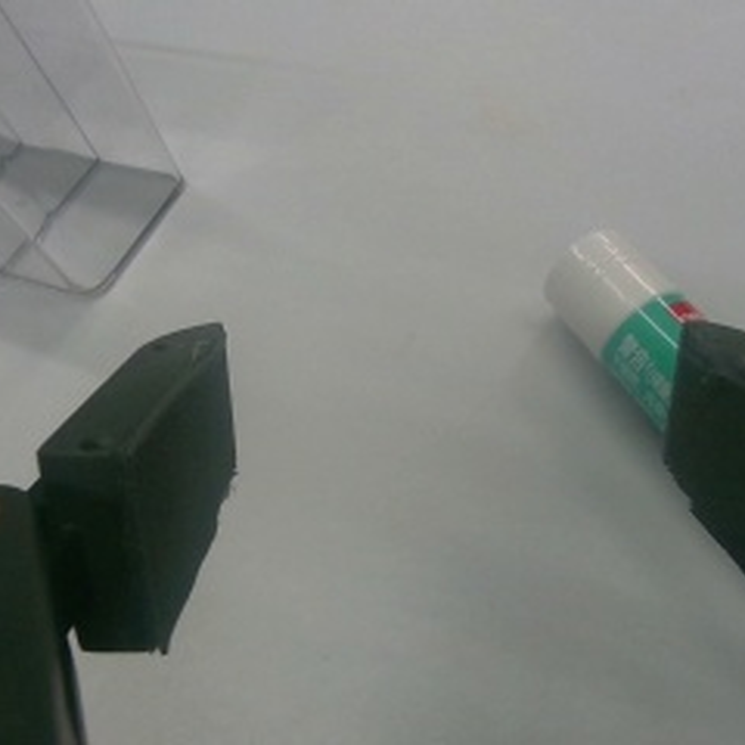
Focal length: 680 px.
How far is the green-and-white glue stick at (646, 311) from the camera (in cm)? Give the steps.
True size ≈ 2.3 cm
Edges: (600, 353), (674, 287)
Size in the image = √((674 - 600)² + (353 - 287)²) = 99 px
Depth = focal length × true size / size in the image = 680 × 2.3 / 99 = 15.8 cm
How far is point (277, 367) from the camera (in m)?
0.195
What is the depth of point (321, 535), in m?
0.167
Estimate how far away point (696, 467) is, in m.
0.095
